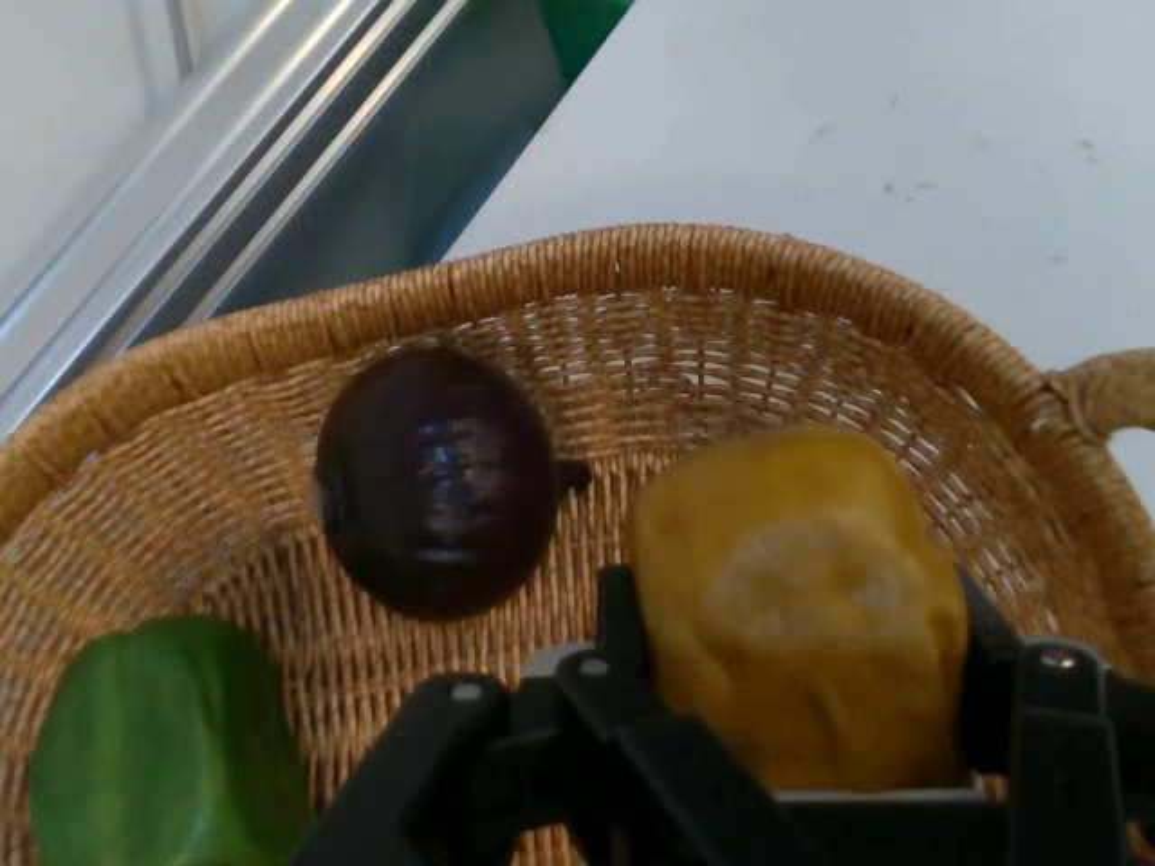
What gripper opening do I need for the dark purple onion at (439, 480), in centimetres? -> 7.6
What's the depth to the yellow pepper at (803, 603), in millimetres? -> 151
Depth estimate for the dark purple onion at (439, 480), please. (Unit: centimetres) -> 29.7
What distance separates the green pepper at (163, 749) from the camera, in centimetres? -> 29.1
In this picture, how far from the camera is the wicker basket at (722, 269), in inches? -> 12.8
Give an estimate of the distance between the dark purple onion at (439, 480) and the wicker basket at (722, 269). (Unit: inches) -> 4.2
